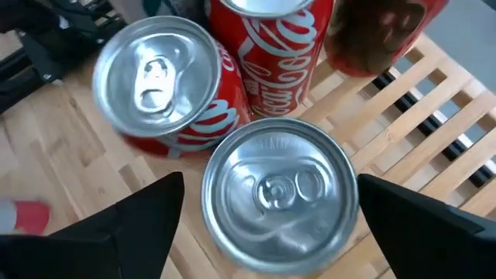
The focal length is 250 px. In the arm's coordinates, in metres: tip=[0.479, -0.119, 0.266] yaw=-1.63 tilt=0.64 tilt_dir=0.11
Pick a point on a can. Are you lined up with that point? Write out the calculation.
Can: pixel (280, 193)
Where the gripper would land if lowered straight down: (277, 181)
Offset right in the image ~ 0.001 m
Offset up in the image ~ -0.006 m
Image right, in the arm's axes = (cos(yaw), sin(yaw)) = (cos(-1.63), sin(-1.63)) = (-0.059, -0.998)
Image up, in the arm's axes = (-sin(yaw), cos(yaw)) = (0.998, -0.059)
Move = offset right * image right + offset up * image up = 0.001 * (-0.059, -0.998) + (-0.006) * (0.998, -0.059) = (-0.006, -0.001) m
Goal = tip + move = (0.479, -0.119) + (-0.006, -0.001) = (0.473, -0.120) m
Length of the move = sqrt((-0.006)**2 + (-0.001)**2) = 0.006 m
Lined up (within 0.02 m)? 0.006 < 0.02, so yes
